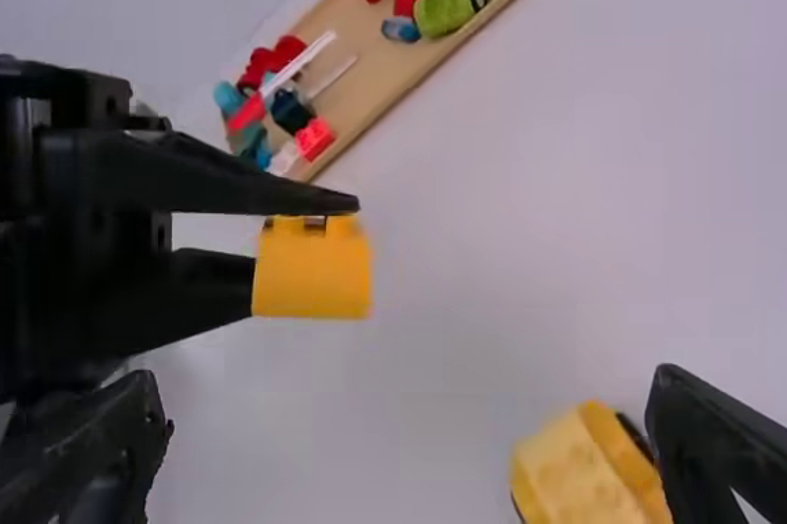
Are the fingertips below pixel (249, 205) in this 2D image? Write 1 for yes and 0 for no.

1.

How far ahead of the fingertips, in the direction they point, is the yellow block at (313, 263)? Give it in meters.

Roughly 0.055 meters.

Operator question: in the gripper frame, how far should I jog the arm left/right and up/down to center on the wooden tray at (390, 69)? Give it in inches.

Shift 0.6 inches left and 1.5 inches down.

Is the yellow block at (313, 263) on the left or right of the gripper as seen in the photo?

Going by the photo, left.

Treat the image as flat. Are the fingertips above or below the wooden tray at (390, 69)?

The fingertips appear below the wooden tray at (390, 69) in the image.

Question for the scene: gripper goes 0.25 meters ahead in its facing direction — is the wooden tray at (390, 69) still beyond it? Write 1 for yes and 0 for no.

1

